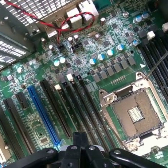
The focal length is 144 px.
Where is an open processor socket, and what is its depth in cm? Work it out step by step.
Pixel: (137, 115)
Endpoints: (122, 88), (153, 147)
Span in the image = √((153 − 122)² + (147 − 88)²) = 67 px
Physical span ≈ 8.7 cm
Depth = focal length × physical span / span in the image = 144 × 8.7 / 67 = 18.7 cm
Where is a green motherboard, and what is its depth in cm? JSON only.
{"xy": [105, 55], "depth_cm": 20.2}
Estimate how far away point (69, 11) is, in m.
0.18
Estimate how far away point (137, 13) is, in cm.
19.6
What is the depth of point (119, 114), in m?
0.20
